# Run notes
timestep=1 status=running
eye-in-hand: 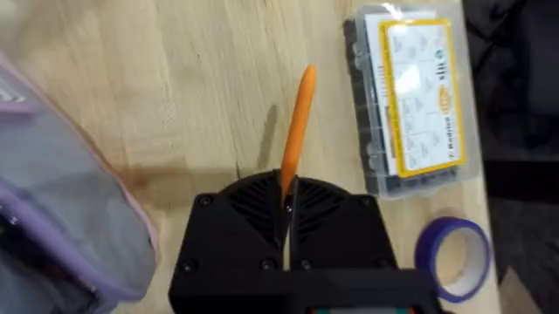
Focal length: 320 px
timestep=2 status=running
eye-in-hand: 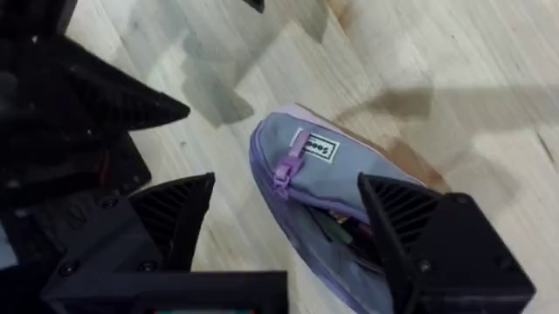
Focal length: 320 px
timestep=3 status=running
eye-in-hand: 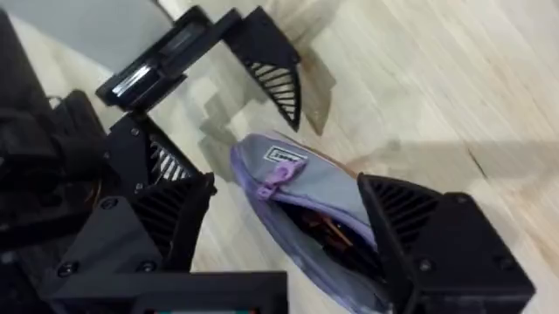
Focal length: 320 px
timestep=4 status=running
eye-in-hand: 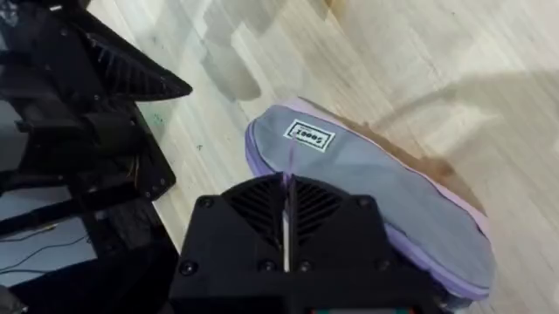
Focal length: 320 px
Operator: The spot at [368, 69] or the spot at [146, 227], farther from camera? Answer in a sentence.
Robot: That's the spot at [146, 227].
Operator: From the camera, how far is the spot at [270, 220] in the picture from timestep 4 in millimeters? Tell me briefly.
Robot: 161 millimeters or so.
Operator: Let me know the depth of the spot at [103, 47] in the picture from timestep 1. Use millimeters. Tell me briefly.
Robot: Roughly 262 millimeters from the viewpoint.
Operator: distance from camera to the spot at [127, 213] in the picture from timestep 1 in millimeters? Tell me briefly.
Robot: About 235 millimeters.
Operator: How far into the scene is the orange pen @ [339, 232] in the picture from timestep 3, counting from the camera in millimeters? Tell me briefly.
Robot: 291 millimeters or so.
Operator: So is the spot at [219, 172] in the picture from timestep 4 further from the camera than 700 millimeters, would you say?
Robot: no
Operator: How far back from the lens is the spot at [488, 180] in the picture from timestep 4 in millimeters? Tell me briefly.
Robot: Roughly 255 millimeters.
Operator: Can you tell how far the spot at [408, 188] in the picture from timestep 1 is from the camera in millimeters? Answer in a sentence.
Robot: It's roughly 333 millimeters from the lens.
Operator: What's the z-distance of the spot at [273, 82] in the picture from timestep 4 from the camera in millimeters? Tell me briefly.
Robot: Depth: 336 millimeters.
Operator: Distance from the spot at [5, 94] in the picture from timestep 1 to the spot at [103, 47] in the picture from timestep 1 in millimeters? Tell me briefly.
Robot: approx 84 millimeters
